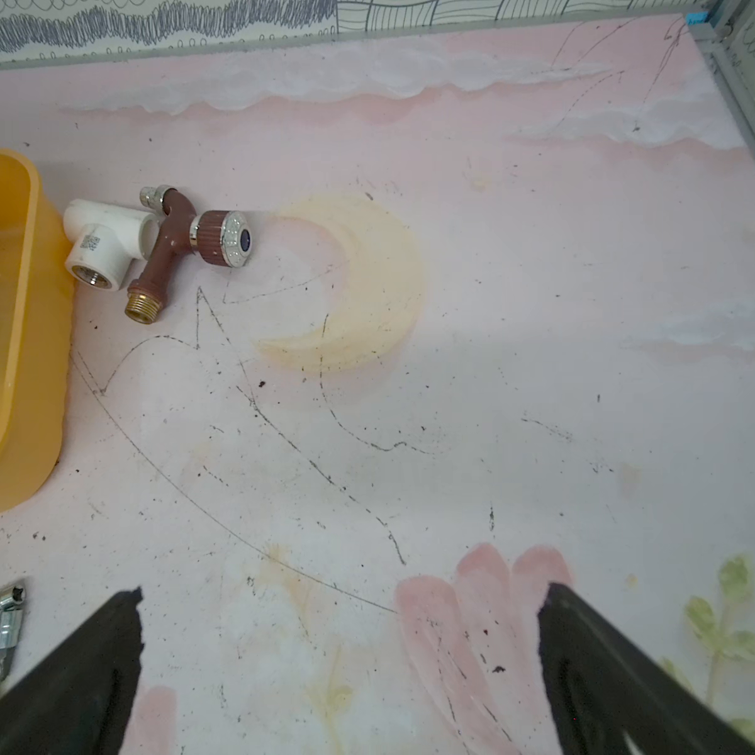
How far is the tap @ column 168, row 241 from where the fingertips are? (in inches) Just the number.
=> 11.5
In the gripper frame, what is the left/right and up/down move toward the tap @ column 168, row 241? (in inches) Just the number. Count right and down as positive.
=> (-5.0, -1.0)
